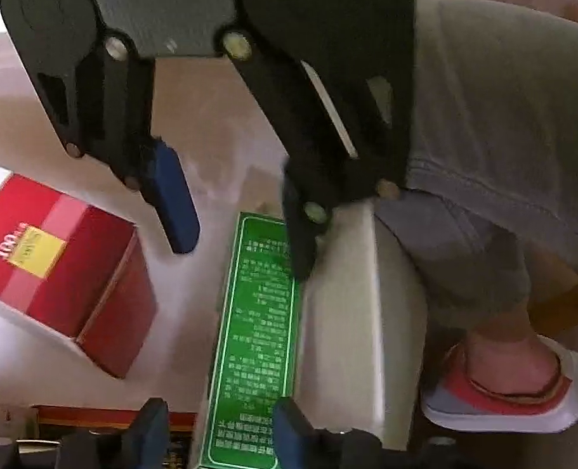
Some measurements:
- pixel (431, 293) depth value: 418 mm
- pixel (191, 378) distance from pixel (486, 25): 277 mm
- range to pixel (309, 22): 99 mm
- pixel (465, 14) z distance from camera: 271 mm
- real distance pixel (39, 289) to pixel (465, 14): 287 mm
